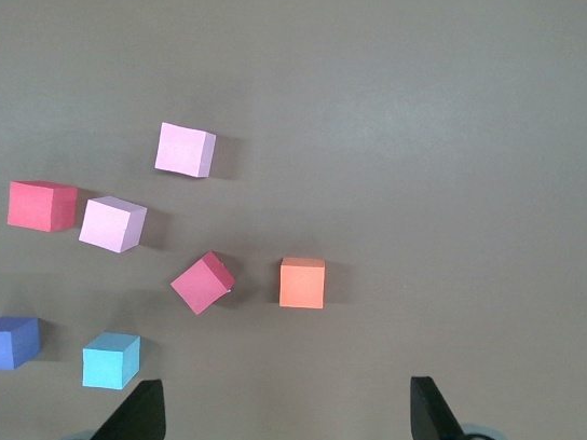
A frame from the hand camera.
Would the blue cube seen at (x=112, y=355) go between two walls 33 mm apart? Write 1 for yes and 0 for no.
0

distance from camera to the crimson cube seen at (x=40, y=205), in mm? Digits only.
568

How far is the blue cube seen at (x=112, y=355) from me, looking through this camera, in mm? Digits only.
597

